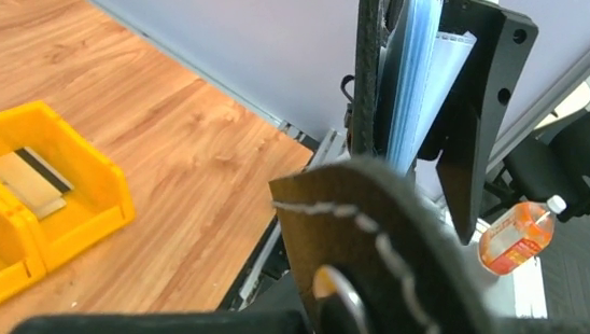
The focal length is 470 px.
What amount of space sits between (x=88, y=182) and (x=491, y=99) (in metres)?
0.533

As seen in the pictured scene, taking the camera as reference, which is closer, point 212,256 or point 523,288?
point 212,256

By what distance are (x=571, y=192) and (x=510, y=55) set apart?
8.014 ft

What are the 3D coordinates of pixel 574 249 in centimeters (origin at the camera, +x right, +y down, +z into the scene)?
(189.4, 56.1, 290.9)

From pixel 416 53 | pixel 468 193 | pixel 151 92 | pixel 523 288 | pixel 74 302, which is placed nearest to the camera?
pixel 416 53

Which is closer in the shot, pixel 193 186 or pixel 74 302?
pixel 74 302

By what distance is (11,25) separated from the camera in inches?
31.20

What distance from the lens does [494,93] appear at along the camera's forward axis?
0.773ft

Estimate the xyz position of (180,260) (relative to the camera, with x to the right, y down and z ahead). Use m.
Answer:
(-0.150, 0.125, 0.648)

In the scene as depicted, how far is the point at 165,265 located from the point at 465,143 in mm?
488

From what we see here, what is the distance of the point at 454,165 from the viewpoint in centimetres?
25.2

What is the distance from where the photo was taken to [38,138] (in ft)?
2.081

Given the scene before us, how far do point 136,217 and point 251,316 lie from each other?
661 millimetres

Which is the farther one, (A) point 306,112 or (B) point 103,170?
(A) point 306,112

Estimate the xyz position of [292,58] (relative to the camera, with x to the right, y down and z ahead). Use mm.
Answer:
(-2, -214, 932)

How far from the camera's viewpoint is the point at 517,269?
0.974 meters

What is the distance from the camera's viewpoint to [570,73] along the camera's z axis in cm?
74.8

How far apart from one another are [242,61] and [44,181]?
46.6 cm

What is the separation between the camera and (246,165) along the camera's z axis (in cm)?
81.9

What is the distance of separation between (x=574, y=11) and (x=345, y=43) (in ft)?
1.318

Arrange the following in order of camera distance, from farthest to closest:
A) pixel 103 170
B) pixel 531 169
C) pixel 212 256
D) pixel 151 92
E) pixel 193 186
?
1. pixel 531 169
2. pixel 151 92
3. pixel 193 186
4. pixel 212 256
5. pixel 103 170

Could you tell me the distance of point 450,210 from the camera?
24.7 cm

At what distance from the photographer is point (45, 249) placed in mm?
530
